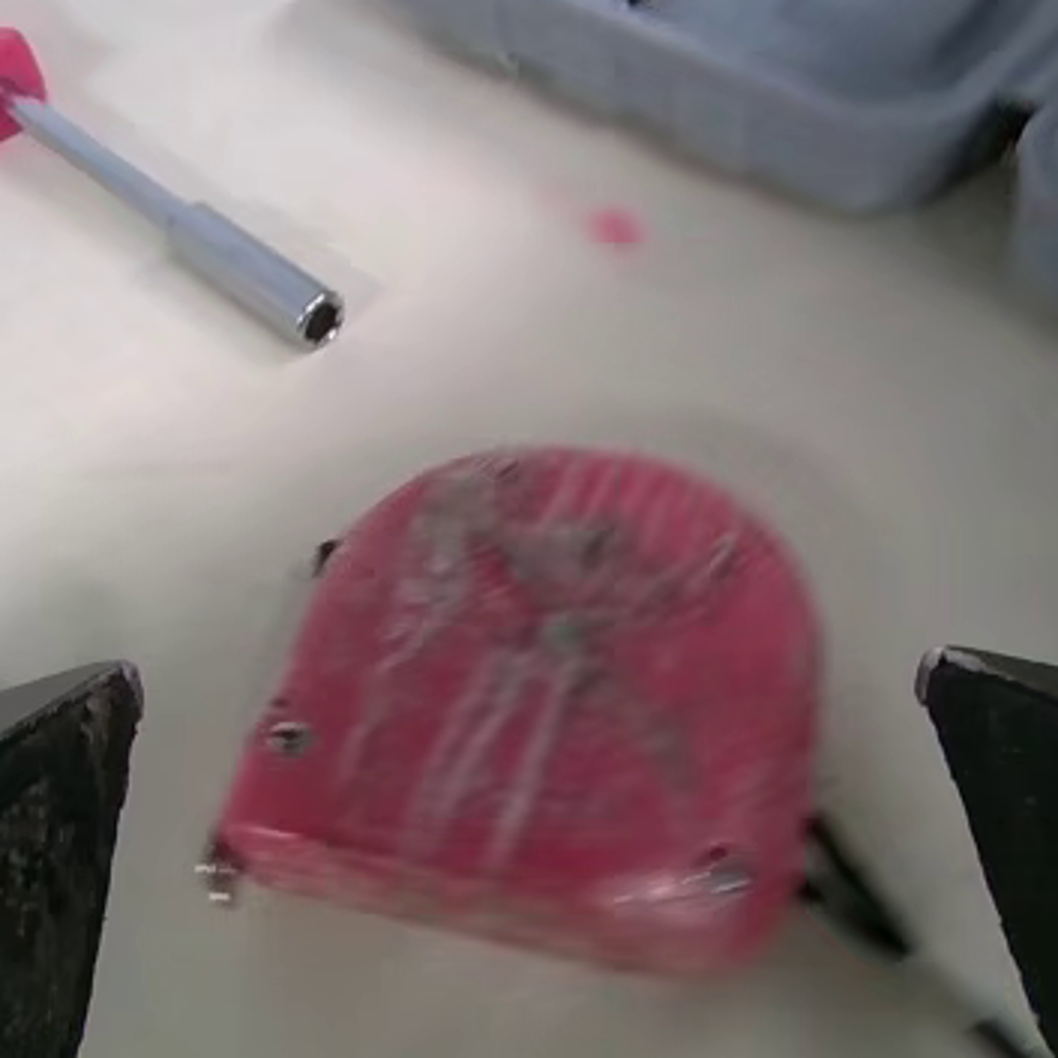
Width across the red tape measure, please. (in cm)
4.9 cm
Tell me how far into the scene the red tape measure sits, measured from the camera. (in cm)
10.9 cm
